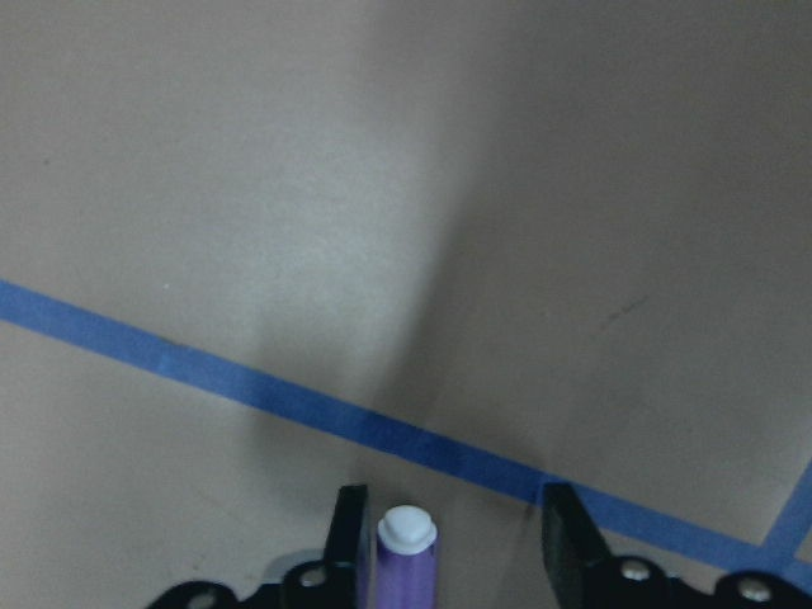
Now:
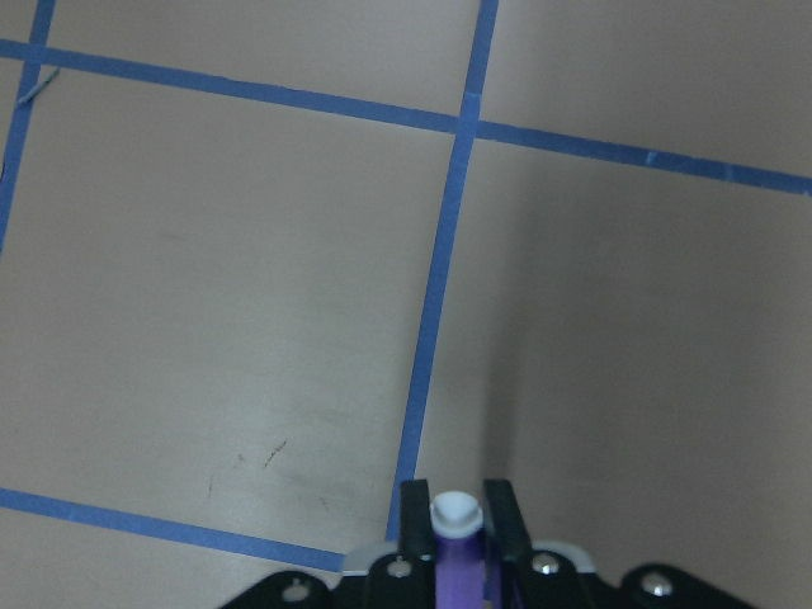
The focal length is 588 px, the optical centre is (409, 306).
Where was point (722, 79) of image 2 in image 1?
out of view
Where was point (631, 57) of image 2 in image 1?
out of view
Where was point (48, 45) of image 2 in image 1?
out of view
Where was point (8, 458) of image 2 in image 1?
[24, 221]
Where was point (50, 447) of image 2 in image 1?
[121, 213]
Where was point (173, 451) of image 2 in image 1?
[397, 271]
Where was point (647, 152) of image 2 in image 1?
out of view
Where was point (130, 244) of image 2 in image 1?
out of view
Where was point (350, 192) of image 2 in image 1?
out of view
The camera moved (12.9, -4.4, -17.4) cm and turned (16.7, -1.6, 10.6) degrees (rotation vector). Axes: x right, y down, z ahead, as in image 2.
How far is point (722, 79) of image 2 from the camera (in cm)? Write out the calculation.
Match in image 1: out of view, so can't triangulate
Depth ≈ 31.7 cm
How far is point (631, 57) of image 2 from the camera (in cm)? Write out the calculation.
Match in image 1: out of view, so can't triangulate
Depth ≈ 31.8 cm
